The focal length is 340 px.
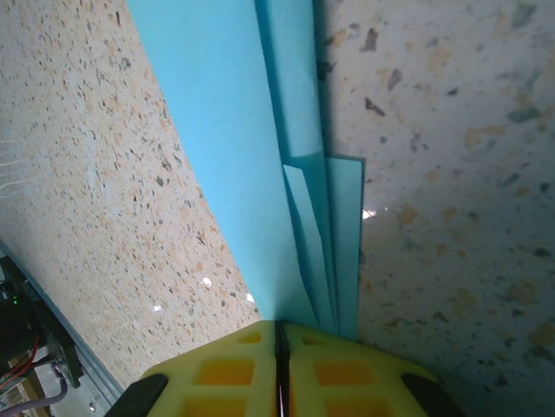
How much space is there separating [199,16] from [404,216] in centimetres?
5.8

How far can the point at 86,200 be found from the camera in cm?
16.5

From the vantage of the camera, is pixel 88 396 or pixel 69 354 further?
pixel 88 396

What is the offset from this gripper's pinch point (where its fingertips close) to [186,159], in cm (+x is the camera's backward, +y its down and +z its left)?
(-0.4, -5.0, 2.8)

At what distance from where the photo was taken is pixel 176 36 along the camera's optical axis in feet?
0.254

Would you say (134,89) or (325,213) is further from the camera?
(134,89)

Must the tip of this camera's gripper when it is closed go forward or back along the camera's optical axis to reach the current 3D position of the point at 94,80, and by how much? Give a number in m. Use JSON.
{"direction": "forward", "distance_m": 0.026}

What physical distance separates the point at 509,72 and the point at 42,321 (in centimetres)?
42.0

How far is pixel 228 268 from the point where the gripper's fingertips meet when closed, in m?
0.026

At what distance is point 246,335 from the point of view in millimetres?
79

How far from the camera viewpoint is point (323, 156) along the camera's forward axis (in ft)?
0.211

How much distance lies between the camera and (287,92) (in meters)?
0.062

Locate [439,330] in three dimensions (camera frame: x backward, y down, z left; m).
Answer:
(-0.062, 0.022, -0.030)

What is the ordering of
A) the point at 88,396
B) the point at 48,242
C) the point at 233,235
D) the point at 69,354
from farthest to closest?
1. the point at 88,396
2. the point at 69,354
3. the point at 48,242
4. the point at 233,235

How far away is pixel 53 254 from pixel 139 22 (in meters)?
0.229

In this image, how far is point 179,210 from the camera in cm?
10.9

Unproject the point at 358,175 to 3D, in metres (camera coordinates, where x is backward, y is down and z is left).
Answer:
(-0.062, -0.007, -0.015)

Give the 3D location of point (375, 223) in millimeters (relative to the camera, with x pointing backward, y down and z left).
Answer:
(-64, 2, -18)

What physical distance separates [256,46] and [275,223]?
0.119 feet

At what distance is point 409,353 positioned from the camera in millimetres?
68

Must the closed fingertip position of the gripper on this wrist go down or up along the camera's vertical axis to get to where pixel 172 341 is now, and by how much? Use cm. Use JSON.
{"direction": "down", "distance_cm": 2.3}

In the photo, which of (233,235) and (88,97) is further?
(88,97)

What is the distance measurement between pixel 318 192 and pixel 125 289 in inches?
5.56

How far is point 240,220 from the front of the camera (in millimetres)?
85

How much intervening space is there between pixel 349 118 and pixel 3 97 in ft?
0.775

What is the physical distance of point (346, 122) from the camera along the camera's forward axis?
6.1cm

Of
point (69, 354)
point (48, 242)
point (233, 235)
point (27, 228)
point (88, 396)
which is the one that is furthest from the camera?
point (88, 396)
